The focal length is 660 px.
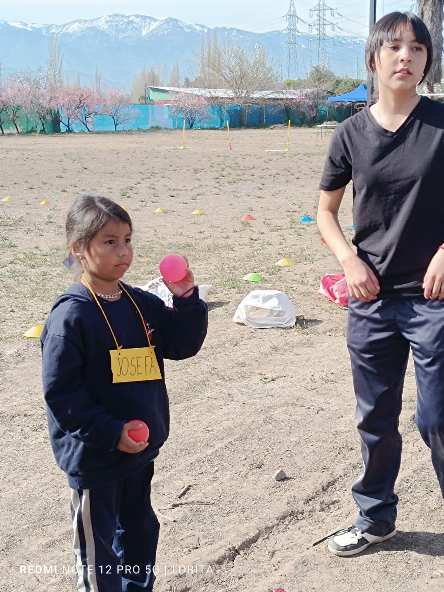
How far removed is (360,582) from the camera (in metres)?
2.47

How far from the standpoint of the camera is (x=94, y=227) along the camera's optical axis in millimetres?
2090

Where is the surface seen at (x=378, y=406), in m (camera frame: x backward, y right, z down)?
(-2.49, 0.59, 0.42)

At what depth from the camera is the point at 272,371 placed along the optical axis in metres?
4.54

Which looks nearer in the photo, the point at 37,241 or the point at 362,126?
the point at 362,126

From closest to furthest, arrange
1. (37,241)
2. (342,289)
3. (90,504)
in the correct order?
1. (90,504)
2. (342,289)
3. (37,241)

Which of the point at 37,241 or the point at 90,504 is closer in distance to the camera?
the point at 90,504

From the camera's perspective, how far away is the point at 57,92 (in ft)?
181

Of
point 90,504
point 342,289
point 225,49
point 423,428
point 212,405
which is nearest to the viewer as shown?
point 90,504

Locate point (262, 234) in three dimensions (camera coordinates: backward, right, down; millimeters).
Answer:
(-9117, 556, -848)

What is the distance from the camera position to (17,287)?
660cm

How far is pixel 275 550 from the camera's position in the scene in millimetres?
2672

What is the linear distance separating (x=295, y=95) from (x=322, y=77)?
884cm

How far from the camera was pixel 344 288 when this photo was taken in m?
5.95

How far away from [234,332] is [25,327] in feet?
5.67

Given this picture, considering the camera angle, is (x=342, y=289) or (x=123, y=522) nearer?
(x=123, y=522)

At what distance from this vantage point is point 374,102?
2.55m

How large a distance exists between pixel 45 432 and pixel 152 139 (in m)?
33.3

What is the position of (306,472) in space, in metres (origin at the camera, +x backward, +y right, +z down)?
(-3.24, 0.42, 0.87)

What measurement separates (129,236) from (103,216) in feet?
0.37

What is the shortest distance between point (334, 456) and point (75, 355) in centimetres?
186

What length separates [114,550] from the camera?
7.23ft

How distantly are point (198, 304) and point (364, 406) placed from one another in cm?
79
